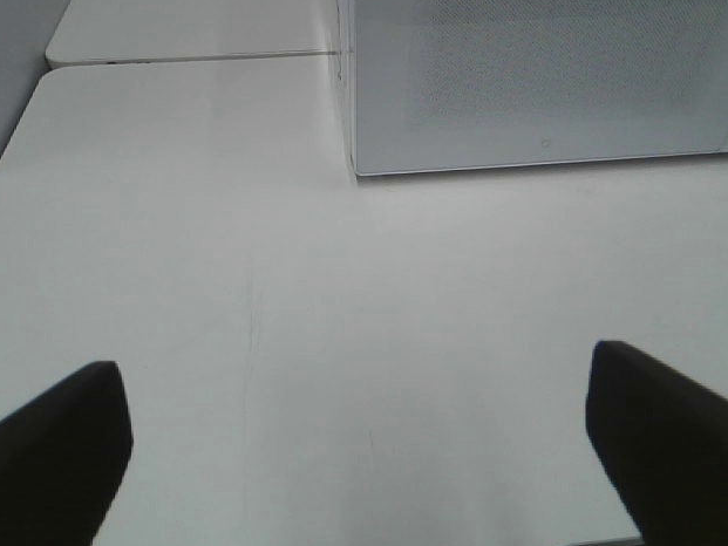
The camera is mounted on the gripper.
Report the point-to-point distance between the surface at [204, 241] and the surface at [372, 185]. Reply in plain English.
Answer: They're about 6.4in apart.
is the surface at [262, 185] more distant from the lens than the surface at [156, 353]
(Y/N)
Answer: Y.
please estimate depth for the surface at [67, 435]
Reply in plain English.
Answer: Maybe 3.9in.
